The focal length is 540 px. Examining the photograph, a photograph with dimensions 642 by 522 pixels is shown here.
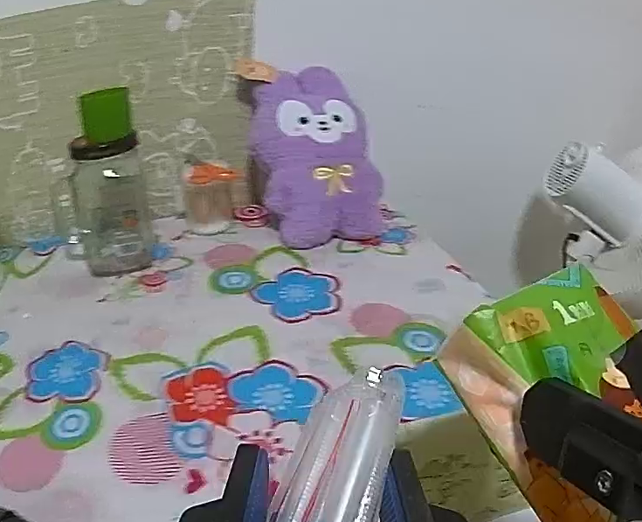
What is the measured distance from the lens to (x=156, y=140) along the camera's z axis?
639 millimetres

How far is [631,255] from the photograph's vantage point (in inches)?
27.52

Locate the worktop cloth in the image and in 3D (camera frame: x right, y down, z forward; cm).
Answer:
(139, 342), at (-15.5, 6.7, 43.8)

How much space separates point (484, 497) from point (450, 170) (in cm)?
61.6

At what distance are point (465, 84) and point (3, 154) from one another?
0.631 metres

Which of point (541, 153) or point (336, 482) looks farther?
point (541, 153)

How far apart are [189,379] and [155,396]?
3.1 centimetres

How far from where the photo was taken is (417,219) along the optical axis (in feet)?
2.679

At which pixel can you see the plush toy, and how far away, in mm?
(318, 158), 584 mm

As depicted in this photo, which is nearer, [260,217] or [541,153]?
[260,217]

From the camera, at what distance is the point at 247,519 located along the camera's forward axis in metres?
0.088

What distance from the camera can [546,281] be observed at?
139 millimetres

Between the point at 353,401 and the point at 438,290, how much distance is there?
1.358 ft

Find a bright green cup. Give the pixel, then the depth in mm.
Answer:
[106, 114], 479 mm

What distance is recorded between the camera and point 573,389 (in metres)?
0.110

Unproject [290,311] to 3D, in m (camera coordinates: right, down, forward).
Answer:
(-0.027, 0.045, 0.481)

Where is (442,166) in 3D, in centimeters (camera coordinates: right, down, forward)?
(18.1, -14.4, 78.7)

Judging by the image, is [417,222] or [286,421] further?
[417,222]

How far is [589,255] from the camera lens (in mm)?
743

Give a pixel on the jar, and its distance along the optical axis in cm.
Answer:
(117, 211), 51.2 cm

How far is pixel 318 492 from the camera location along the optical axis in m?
0.103
